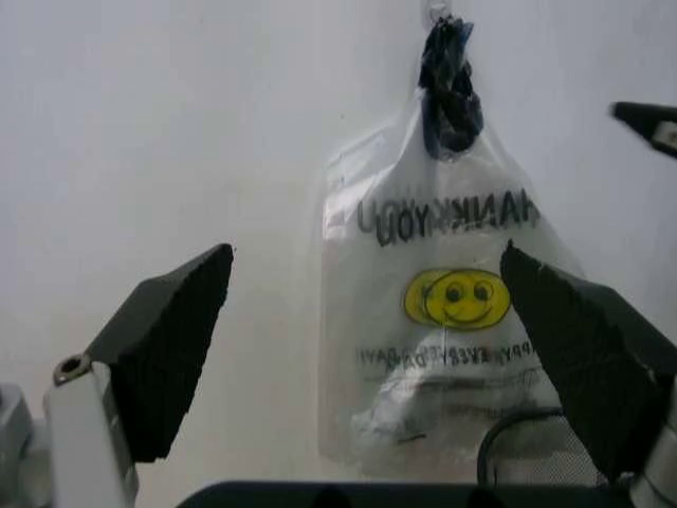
The range from the camera to the spot at pixel (470, 91) is 403 mm.
Depth-wise, the spot at pixel (573, 237) exceeds the spot at pixel (349, 212) by 109 mm.
Relative to the camera, the spot at pixel (607, 268) sits at a depth of 538 mm.
The distance from the camera to the spot at pixel (211, 475) comes out to 472 mm.
In camera coordinates, the spot at pixel (493, 34) has a depth of 448 mm.
